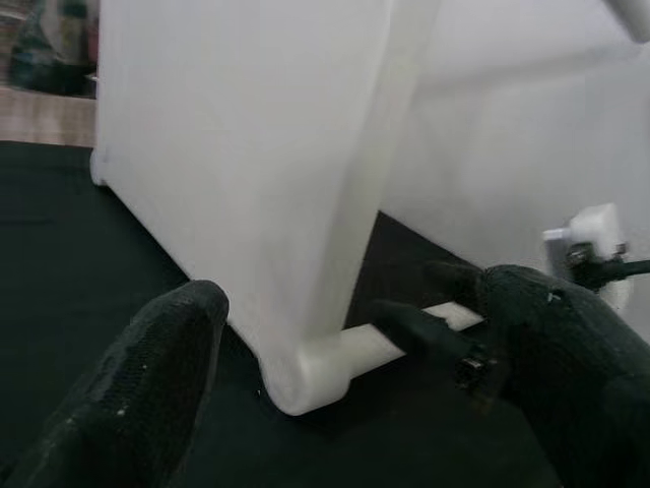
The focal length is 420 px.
Question: Can you estimate how far pixel <84, 402> is from pixel <620, 330>?
a: 8.3cm b: 14.8cm
Answer: a

Question: Is pixel <304, 277> more remote from the camera than pixel <603, 392>?
a: Yes b: No
Answer: a

Question: How far into the scene is pixel <573, 348>, counting from the camera?
a: 6.7cm b: 27.1cm c: 13.5cm d: 54.3cm
Answer: a

Question: Report the depth value at pixel <122, 414>.
a: 2.8cm b: 6.0cm c: 13.0cm
Answer: b

Question: What distance separates pixel <603, 392> from pixel <304, 277>?
a: 11.3cm b: 17.8cm
Answer: b

